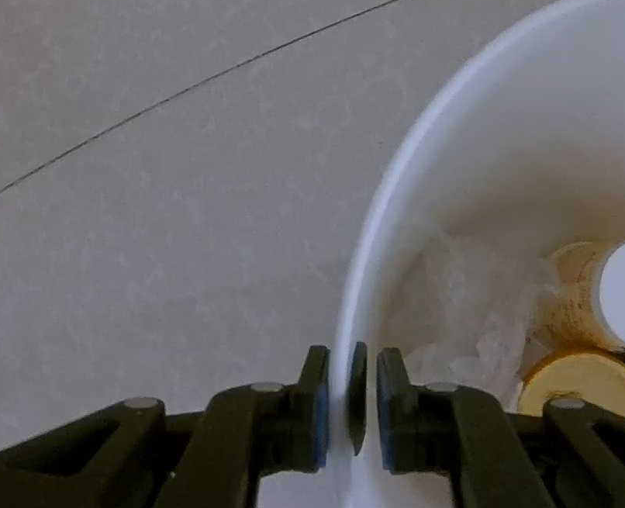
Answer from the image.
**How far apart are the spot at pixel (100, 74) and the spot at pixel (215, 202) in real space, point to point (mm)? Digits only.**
155

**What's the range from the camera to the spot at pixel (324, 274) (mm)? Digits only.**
412

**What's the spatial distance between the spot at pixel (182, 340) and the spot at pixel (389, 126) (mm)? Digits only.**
215

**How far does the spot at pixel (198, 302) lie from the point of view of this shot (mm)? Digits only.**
415

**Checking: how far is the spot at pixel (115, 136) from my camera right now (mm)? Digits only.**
439

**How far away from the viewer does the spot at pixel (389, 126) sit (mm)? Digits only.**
425

